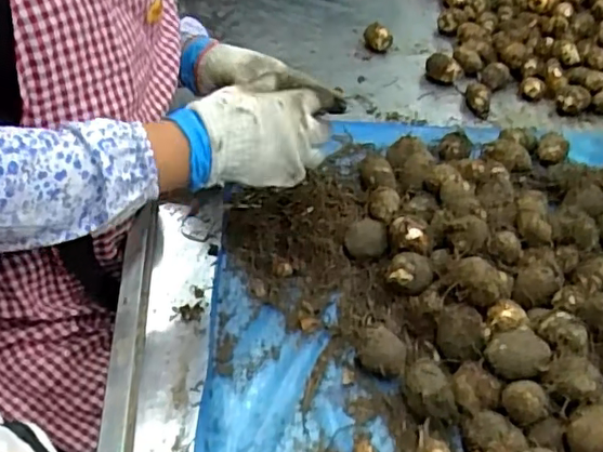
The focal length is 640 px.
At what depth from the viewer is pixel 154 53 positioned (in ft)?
1.983

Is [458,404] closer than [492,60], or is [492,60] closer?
[458,404]

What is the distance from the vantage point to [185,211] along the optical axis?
27.00 inches

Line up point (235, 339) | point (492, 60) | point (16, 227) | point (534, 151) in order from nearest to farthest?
point (16, 227) < point (235, 339) < point (534, 151) < point (492, 60)

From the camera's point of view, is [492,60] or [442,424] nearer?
[442,424]

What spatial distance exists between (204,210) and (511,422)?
0.371 meters

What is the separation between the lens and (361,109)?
2.807 ft

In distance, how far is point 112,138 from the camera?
0.475 meters

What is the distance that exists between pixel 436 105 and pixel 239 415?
0.533 m

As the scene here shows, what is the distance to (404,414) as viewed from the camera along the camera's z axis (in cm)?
52.3

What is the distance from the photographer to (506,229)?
24.34 inches

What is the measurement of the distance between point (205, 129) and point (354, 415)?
0.870 ft

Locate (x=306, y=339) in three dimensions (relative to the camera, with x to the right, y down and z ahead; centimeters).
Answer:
(0.5, 10.2, 57.2)

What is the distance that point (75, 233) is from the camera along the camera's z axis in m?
0.479

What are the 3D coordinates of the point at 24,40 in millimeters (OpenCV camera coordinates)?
(-196, -131, 450)

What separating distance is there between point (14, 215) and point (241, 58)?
292mm

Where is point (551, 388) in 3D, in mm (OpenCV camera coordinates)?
(194, 127, 493)

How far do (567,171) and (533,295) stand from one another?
0.206 metres

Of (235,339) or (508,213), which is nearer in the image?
(235,339)

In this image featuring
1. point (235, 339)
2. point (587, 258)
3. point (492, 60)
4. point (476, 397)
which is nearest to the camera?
point (476, 397)

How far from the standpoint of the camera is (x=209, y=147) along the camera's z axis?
0.508 m

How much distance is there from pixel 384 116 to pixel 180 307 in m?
0.407

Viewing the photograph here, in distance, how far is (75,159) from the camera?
1.508ft
